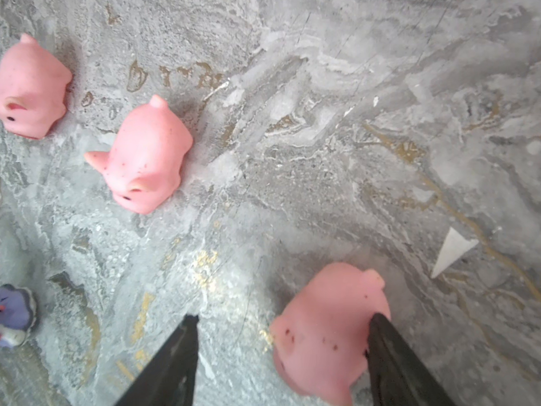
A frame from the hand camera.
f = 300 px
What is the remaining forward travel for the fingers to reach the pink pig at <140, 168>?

47 mm.

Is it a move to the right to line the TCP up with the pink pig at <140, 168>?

No.

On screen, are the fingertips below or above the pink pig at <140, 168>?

Below.

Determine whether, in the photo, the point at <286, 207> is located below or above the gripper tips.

Above.

